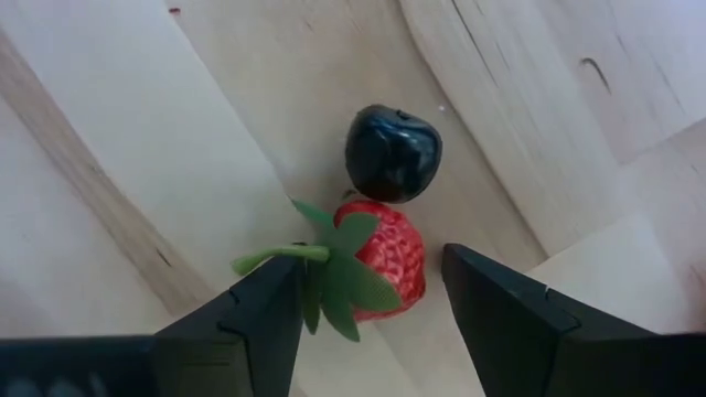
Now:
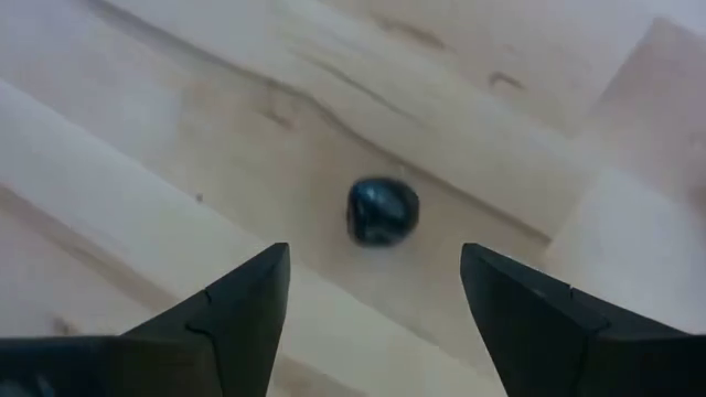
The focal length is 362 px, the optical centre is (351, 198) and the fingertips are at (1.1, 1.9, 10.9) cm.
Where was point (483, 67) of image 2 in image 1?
[583, 46]
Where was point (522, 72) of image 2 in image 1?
[615, 72]
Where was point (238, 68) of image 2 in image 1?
out of view
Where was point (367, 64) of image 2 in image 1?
out of view
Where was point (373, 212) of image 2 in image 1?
[397, 146]
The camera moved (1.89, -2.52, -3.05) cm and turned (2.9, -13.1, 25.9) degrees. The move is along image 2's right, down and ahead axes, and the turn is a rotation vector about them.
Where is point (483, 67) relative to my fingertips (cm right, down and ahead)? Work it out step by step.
In image 1: (583, 46)
Lens distortion: small
With the camera's turn undone = (583, 46) rotated by (-2.9, 13.1, -25.9) degrees = (602, -73)
Disparity in y = -73 - 67 = -140 px
Pixels from centre = -73 - 198 = -271 px
Depth = (focal length × move down - pixels from centre × move ahead) / disparity = (362 × (-2.52) - (-271) × (-3.05)) / (-140) = (-912.24 - 826.55) / (-140) = -1738.79 / (-140) = 12.4 cm
Right of the camera = (x - centre x) × depth / focal length = (483 - 351) × 12.4 / 362 = 4.5 cm
Down from the camera = (y - centre y) × depth / focal length = (67 - 198) × 12.4 / 362 = -4.5 cm
From the fingertips = (right, down, depth) - fingertips = (4.5, -4.5, 12.4) - (1.1, 1.9, 10.9) = (3.4, -6.4, 1.5) cm
Would the fingertips close on that exact spot? no
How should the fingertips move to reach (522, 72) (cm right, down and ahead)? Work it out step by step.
In image 1: (615, 72)
Lens distortion: small
With the camera's turn undone = (615, 72) rotated by (-2.9, 13.1, -25.9) degrees = (655, -70)
Disparity in y = -70 - 72 = -142 px
Pixels from centre = -70 - 198 = -268 px
Depth = (focal length × move down - pixels from centre × move ahead) / disparity = (362 × (-2.52) - (-268) × (-3.05)) / (-142) = (-912.24 - 817.4) / (-142) = -1729.64 / (-142) = 12.2 cm
Right of the camera = (x - centre x) × depth / focal length = (522 - 351) × 12.2 / 362 = 5.8 cm
Down from the camera = (y - centre y) × depth / focal length = (72 - 198) × 12.2 / 362 = -4.2 cm
From the fingertips = (right, down, depth) - fingertips = (5.8, -4.2, 12.2) - (1.1, 1.9, 10.9) = (4.7, -6.1, 1.3) cm
Would the fingertips close on that exact spot? no
